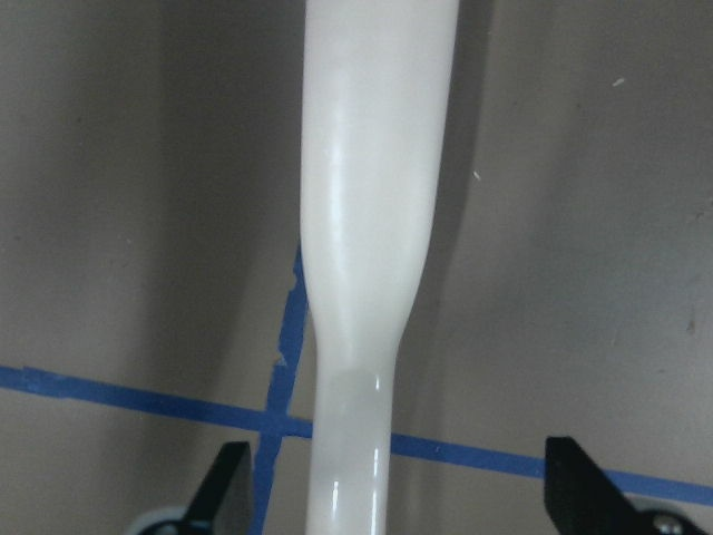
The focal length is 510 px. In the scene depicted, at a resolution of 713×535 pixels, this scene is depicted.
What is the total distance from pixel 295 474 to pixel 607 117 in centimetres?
19.1

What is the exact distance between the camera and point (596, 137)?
0.192 metres

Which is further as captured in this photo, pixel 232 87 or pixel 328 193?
pixel 232 87

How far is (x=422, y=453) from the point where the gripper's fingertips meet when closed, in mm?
69

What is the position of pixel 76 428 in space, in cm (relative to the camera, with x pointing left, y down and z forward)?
(11.8, 6.8, 21.2)

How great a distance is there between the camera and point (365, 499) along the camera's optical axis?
0.484 feet

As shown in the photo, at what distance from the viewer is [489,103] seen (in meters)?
0.187

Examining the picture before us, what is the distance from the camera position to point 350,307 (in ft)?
0.473

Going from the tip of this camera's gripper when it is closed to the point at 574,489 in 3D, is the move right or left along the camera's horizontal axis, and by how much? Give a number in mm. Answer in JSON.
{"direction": "right", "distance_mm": 42}

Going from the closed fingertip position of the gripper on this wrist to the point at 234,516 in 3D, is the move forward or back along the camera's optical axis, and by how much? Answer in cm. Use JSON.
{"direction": "back", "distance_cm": 3.3}

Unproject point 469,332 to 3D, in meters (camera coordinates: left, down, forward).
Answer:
(-0.043, 0.028, 0.210)

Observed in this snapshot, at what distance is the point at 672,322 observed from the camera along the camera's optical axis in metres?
0.214

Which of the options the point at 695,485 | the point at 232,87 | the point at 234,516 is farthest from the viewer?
the point at 695,485

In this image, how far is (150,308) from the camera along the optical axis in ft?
0.656

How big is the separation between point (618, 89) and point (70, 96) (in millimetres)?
196

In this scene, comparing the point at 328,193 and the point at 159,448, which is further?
the point at 159,448

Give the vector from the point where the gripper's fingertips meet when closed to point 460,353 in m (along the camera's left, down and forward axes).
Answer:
(-0.029, -0.023, 0.052)

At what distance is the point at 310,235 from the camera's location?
144mm

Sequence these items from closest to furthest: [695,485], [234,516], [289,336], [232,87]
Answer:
[234,516] < [232,87] < [289,336] < [695,485]

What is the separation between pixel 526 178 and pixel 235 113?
4.32 inches

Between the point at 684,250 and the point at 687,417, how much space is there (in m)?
0.077

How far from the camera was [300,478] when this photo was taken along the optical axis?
223 mm

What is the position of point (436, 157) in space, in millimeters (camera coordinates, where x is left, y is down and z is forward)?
(-20, -30, 143)

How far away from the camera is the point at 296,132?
0.183 m

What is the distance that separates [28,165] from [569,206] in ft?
0.660

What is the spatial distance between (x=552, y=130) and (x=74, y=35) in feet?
0.563
